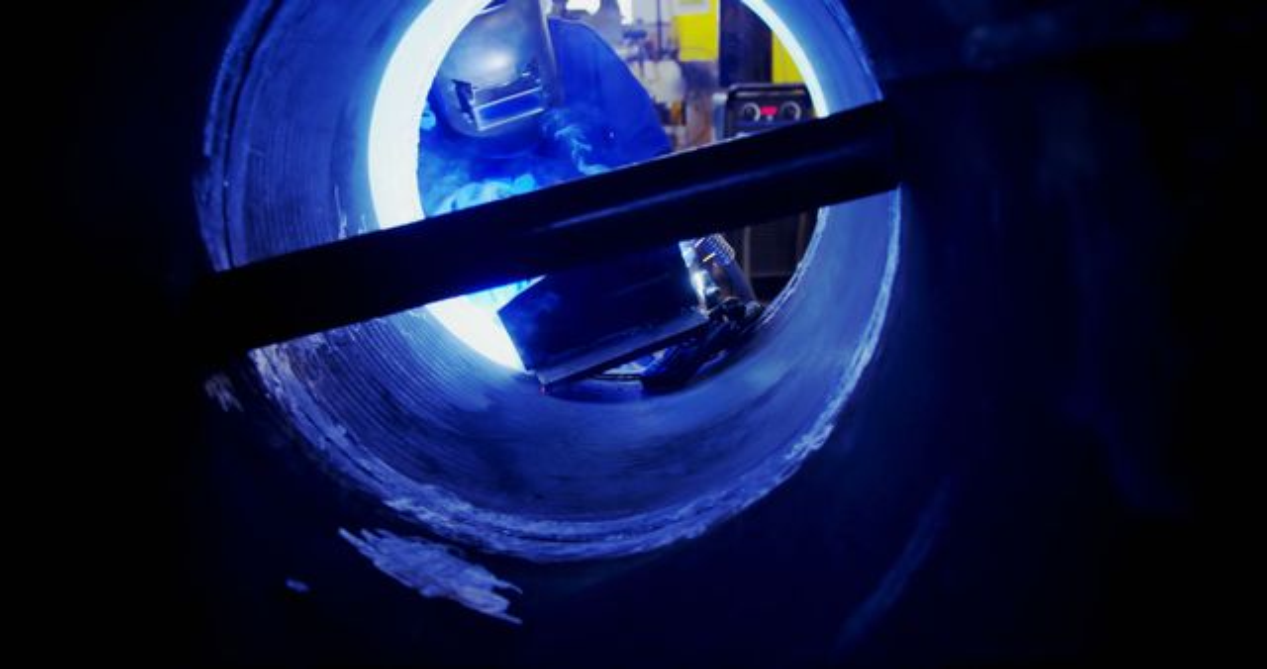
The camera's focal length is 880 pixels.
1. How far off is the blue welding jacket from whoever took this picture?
Approximately 1.84 metres.
